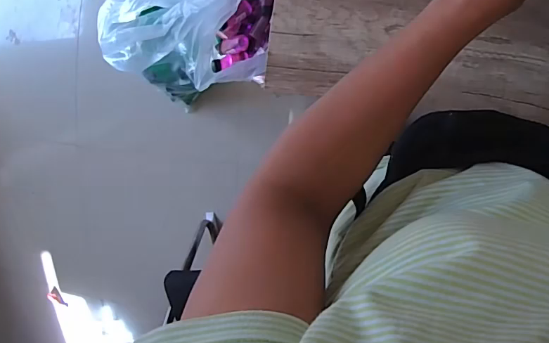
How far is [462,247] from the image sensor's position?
0.643 ft

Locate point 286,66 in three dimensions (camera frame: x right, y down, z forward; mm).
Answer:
(10, -120, 496)

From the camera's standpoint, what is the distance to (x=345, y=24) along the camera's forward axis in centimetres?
46.9

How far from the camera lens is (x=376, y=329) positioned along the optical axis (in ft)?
0.57

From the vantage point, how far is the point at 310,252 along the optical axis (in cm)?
29.0

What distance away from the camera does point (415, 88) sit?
0.31m

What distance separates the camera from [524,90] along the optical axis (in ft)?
1.48

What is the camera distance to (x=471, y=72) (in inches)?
18.01

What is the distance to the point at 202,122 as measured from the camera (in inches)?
51.43

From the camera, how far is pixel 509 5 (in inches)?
11.70

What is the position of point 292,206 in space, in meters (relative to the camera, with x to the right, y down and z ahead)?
(0.012, 0.022, 0.281)
